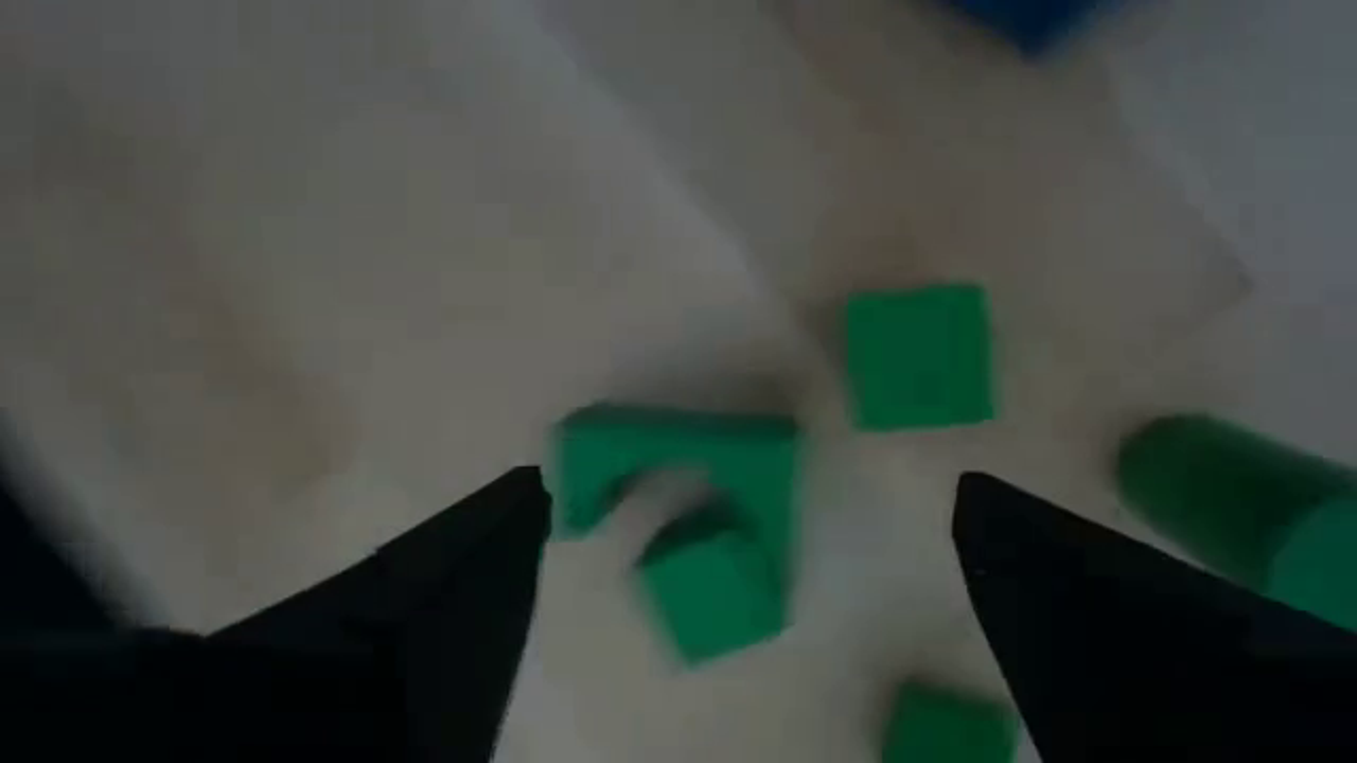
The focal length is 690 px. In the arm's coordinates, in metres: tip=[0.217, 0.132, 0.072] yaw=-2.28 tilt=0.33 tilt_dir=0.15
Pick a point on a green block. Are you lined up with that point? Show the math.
Green block: at (917, 331)
Going straight down, the gripper lands at: (787, 431)
Gap right in the image ~ 0.027 m
Gap up in the image ~ 0.024 m
Image right, in the arm's axes = (cos(yaw), sin(yaw)) = (cos(-2.28), sin(-2.28)) = (-0.651, -0.759)
Image up, in the arm's axes = (-sin(yaw), cos(yaw)) = (0.759, -0.651)
Move = gap right * image right + gap up * image up = 0.027 * (-0.651, -0.759) + 0.024 * (0.759, -0.651) = (0.001, -0.036) m
Goal = tip + move = (0.217, 0.132) + (0.001, -0.036) = (0.218, 0.096) m
Length of the move = sqrt(0.001**2 + (-0.036)**2) = 0.036 m
Lined up (within 0.02 m)? 0.036 >= 0.02, so no
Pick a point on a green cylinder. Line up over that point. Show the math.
Green cylinder: at (1222, 486)
Going straight down, the gripper lands at: (787, 431)
Gap right in the image ~ 0.087 m
Gap up in the image ~ -0.006 m
Image right, in the arm's axes = (cos(yaw), sin(yaw)) = (cos(-2.28), sin(-2.28)) = (-0.651, -0.759)
Image up, in the arm's axes = (-sin(yaw), cos(yaw)) = (0.759, -0.651)
Move = gap right * image right + gap up * image up = 0.087 * (-0.651, -0.759) + (-0.006) * (0.759, -0.651) = (-0.061, -0.062) m
Goal = tip + move = (0.217, 0.132) + (-0.061, -0.062) = (0.156, 0.070) m
Length of the move = sqrt((-0.061)**2 + (-0.062)**2) = 0.087 m
Lined up before the move (within 0.02 m)? 0.087 >= 0.02, so no
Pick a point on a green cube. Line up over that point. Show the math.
Green cube: at (709, 581)
Going straight down, the gripper lands at: (787, 431)
Gap right in the image ~ -0.017 m
Gap up in the image ~ -0.037 m
Image right, in the arm's axes = (cos(yaw), sin(yaw)) = (cos(-2.28), sin(-2.28)) = (-0.651, -0.759)
Image up, in the arm's axes = (-sin(yaw), cos(yaw)) = (0.759, -0.651)
Move = gap right * image right + gap up * image up = -0.017 * (-0.651, -0.759) + (-0.037) * (0.759, -0.651) = (-0.017, 0.037) m
Goal = tip + move = (0.217, 0.132) + (-0.017, 0.037) = (0.200, 0.169) m
Length of the move = sqrt((-0.017)**2 + 0.037**2) = 0.041 m
Lined up before the move (within 0.02 m)? 0.041 >= 0.02, so no
